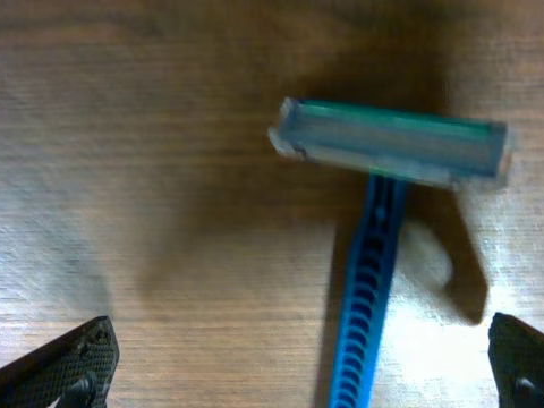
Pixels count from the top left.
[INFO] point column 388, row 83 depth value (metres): 0.078
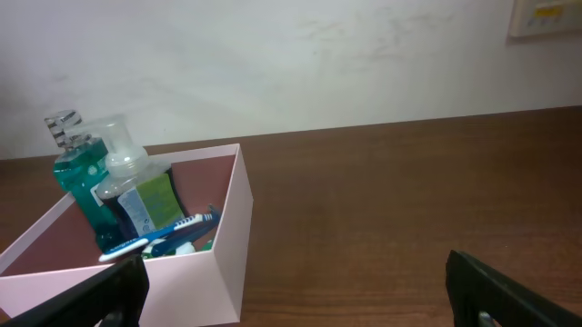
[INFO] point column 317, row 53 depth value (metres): 0.543
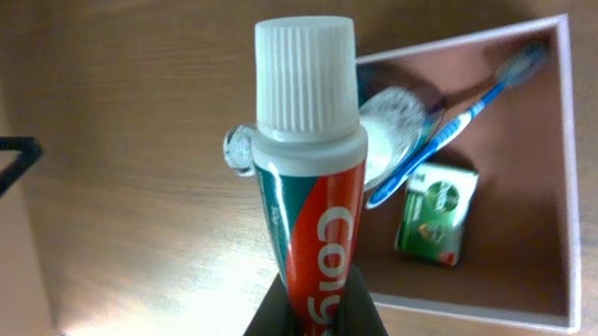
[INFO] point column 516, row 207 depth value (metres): 0.304
